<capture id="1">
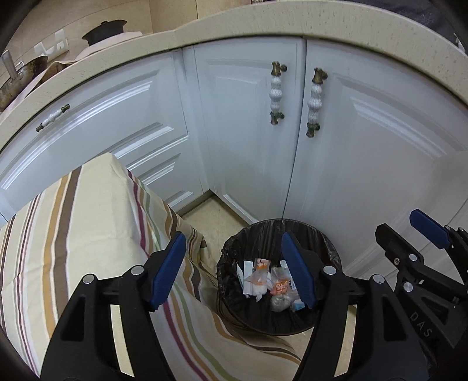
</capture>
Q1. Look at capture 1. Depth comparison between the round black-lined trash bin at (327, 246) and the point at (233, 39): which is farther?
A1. the round black-lined trash bin at (327, 246)

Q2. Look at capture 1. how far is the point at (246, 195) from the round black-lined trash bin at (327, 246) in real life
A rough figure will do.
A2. 13 inches

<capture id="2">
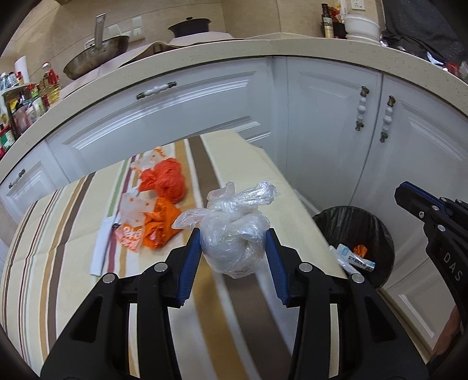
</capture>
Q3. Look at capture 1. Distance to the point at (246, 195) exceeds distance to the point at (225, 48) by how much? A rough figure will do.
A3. 12 inches

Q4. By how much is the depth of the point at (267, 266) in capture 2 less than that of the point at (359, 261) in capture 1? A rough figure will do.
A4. 7 inches

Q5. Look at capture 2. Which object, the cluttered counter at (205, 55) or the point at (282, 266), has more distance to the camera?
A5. the cluttered counter at (205, 55)

